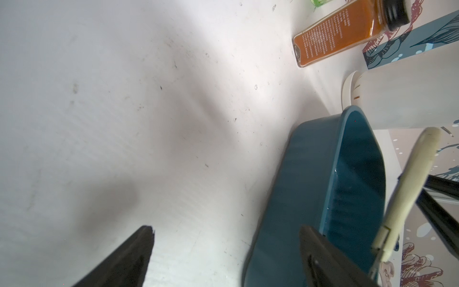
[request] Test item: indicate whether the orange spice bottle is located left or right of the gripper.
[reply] right
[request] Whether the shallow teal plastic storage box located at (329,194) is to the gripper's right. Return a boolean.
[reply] true
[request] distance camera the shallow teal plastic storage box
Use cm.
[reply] 13.1
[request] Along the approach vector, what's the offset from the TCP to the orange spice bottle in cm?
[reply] 14.4
